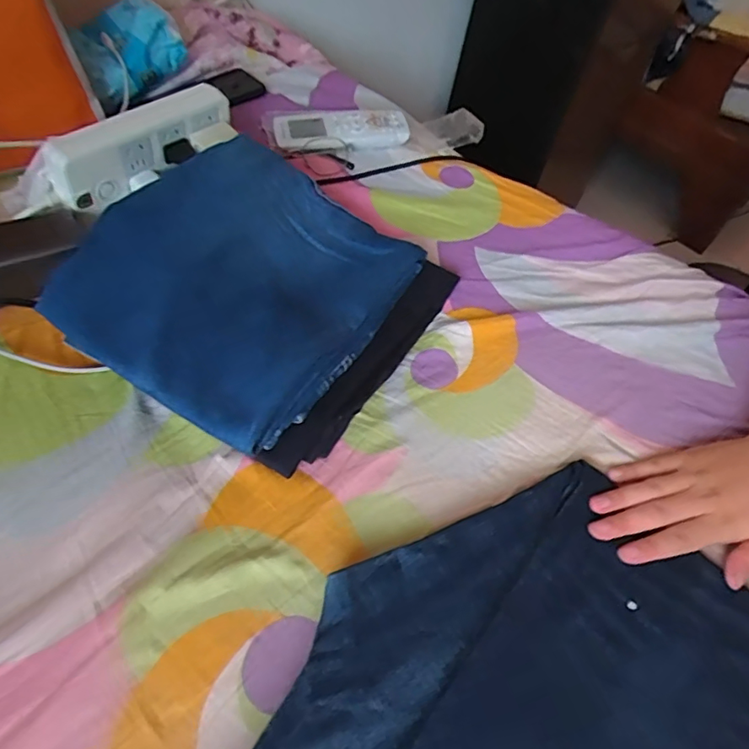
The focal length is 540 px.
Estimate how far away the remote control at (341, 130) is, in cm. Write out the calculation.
Edges: (272, 133), (408, 127)
Real size parallel to the image plane ≈ 16.4 cm
Apparent size = sqrt((408 - 272)^2 + (133 - 127)^2) = 136 px
Distance from the camera = focal length * real size / apparent size = 540 * 16.4 / 136 = 65.1 cm
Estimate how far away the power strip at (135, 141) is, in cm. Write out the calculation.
Edges: (49, 181), (230, 114)
Real size parallel to the image plane ≈ 18.8 cm
Apparent size = sqrt((230 - 49)^2 + (181 - 114)^2) = 193 px
Distance from the camera = focal length * real size / apparent size = 540 * 18.8 / 193 = 52.6 cm
